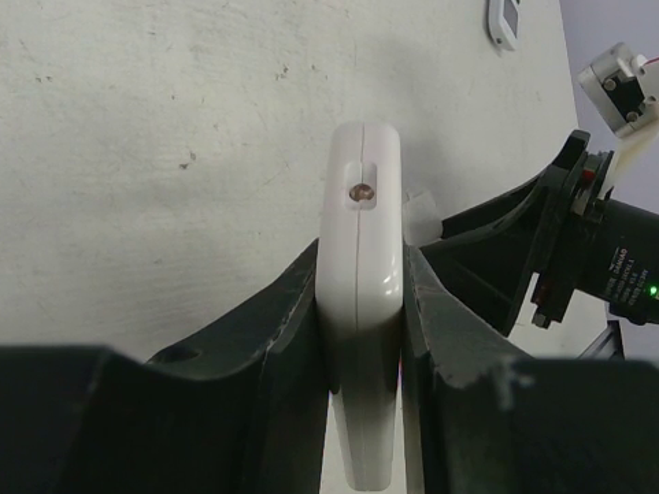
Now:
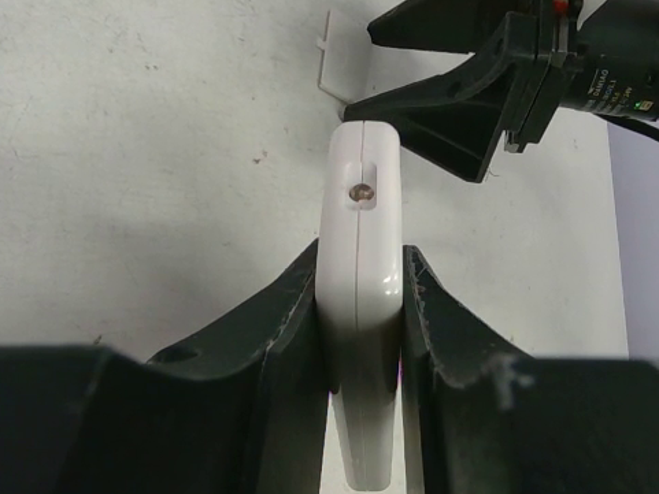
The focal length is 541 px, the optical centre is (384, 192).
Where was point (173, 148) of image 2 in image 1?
[81, 166]
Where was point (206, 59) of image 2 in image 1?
[110, 61]
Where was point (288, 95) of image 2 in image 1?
[214, 88]
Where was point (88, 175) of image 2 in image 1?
out of view
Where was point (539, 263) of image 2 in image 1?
hidden
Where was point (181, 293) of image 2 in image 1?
[110, 323]
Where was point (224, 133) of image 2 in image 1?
[141, 141]
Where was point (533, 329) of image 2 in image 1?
hidden
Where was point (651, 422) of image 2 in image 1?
on the gripper
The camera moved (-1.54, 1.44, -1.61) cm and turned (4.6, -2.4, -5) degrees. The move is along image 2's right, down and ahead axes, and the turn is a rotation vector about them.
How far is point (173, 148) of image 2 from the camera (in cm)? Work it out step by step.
Match in image 1: (81, 166)
Lens distortion: small
With the camera's turn undone = (81, 166) rotated by (-4.6, 2.4, 5) degrees = (112, 185)
Parallax in x = 112 - 173 = -61 px
Pixels from centre = 112 - 384 = -272 px
Depth = (focal length * move right - pixels from centre * move ahead) / parallax = (541 * (-1.54) - (-272) * (-1.61)) / (-61) = (-833.14 - 437.92) / (-61) = -1271.06 / (-61) = 20.8 cm
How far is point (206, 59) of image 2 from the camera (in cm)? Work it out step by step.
Match in image 1: (110, 61)
Lens distortion: small
With the camera's turn undone = (110, 61) rotated by (-4.6, 2.4, 5) degrees = (152, 87)
Parallax in x = 152 - 206 = -54 px
Pixels from centre = 152 - 384 = -232 px
Depth = (focal length * move right - pixels from centre * move ahead) / parallax = (541 * (-1.54) - (-232) * (-1.61)) / (-54) = (-833.14 - 373.52) / (-54) = -1206.66 / (-54) = 22.3 cm
